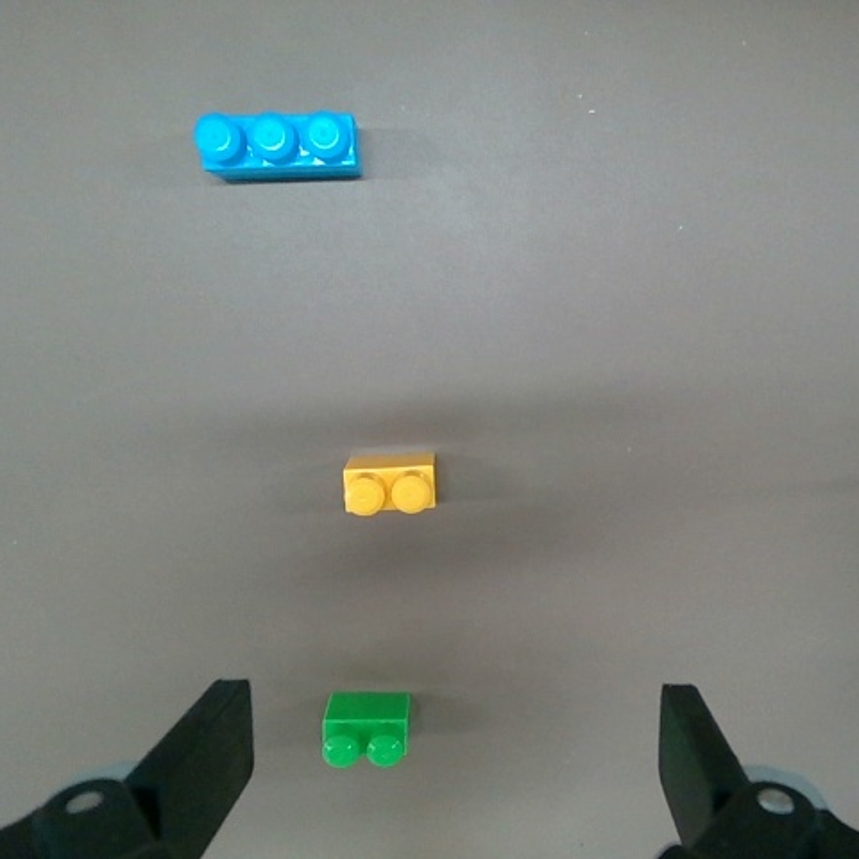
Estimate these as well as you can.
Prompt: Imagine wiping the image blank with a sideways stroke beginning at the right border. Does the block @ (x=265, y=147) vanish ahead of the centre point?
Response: no

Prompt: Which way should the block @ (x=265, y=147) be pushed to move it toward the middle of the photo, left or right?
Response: right

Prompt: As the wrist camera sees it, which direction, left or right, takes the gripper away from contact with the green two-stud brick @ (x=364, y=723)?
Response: right

